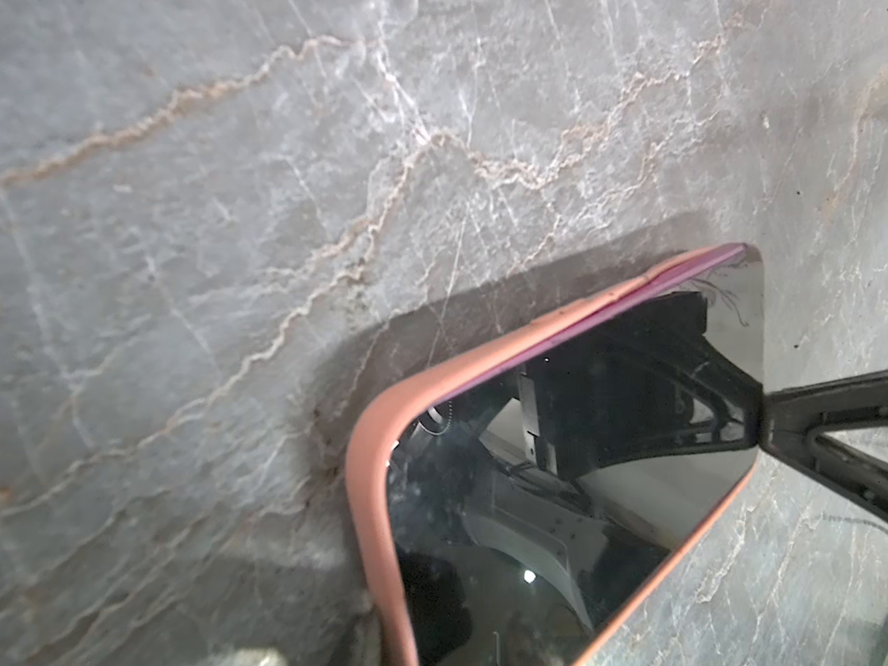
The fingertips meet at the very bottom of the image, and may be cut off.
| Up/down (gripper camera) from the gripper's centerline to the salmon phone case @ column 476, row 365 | up |
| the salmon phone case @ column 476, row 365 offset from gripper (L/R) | 0.4 inches right |
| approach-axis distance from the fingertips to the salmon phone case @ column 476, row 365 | 1.1 inches |
